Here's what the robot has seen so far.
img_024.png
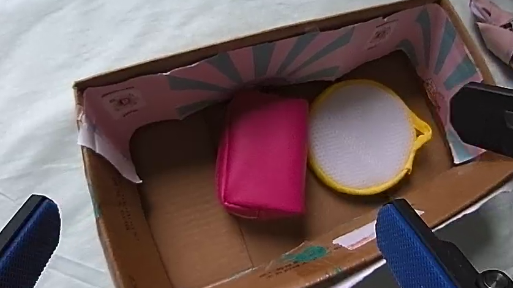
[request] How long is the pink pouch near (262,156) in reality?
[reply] 10.0 centimetres or so.
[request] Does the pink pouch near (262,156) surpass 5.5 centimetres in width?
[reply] yes
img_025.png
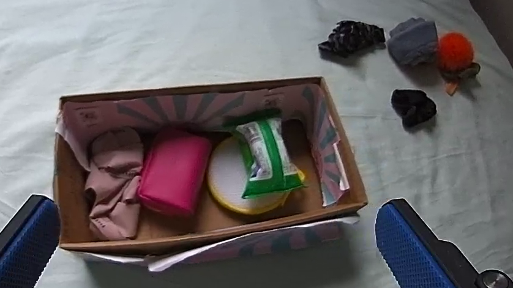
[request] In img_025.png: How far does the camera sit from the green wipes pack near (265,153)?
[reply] The depth is 41.4 centimetres.
